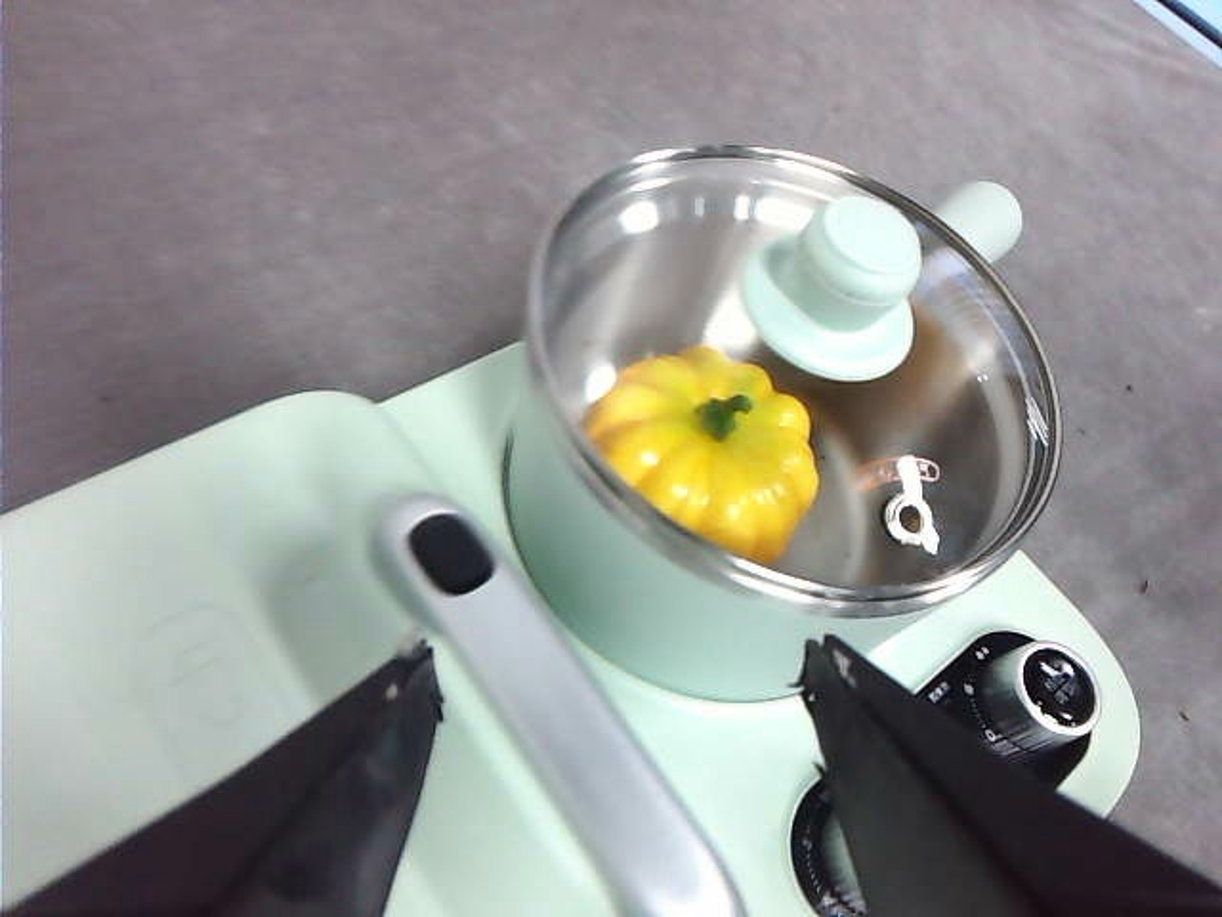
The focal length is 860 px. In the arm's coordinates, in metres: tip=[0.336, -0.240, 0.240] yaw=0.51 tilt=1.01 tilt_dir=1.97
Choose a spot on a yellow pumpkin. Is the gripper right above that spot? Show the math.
Yellow pumpkin: pixel (707, 449)
Going straight down, the gripper lands at: (547, 863)
Offset right in the image ≈ 0.040 m
Offset up in the image ≈ 0.114 m
Image right, in the arm's axes = (cos(yaw), sin(yaw)) = (cos(0.51), sin(0.51)) = (0.873, 0.488)
Image up, in the arm's axes = (-sin(yaw), cos(yaw)) = (-0.488, 0.873)
Move = offset right · image right + offset up · image up = 0.040 · (0.873, 0.488) + 0.114 · (-0.488, 0.873) = (-0.021, 0.119) m
New position = tip + move = (0.336, -0.240) + (-0.021, 0.119) = (0.315, -0.121) m
Length of the move = √((-0.021)² + 0.119²) = 0.121 m
Lined up (within 0.02 m)? 0.121 ≥ 0.02, so no
